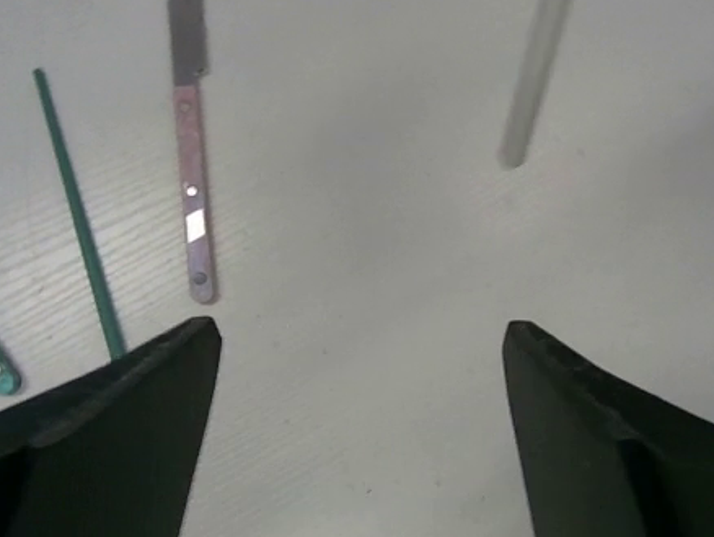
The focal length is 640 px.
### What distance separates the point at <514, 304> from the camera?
Roughly 34.1cm.

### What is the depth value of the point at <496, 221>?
It's roughly 34.7cm from the lens.

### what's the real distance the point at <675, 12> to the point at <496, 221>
My estimate is 17.7cm.

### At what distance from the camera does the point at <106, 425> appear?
Depth: 9.4cm.

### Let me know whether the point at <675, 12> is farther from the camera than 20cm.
Yes.

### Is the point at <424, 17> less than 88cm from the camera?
Yes.

